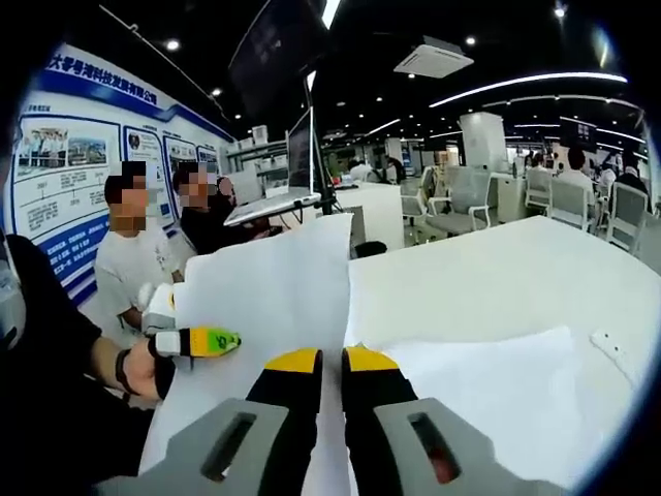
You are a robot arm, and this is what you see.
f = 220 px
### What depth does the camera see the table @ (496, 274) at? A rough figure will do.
The camera is 13 in from the table @ (496, 274).

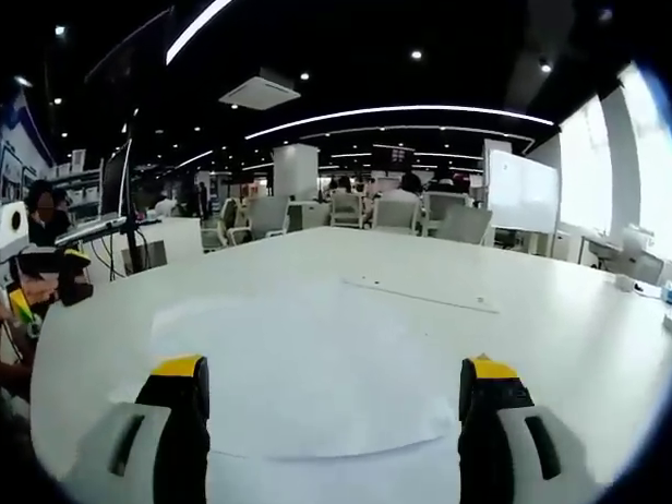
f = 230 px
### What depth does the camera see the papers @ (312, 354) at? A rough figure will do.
The camera is 9 in from the papers @ (312, 354).

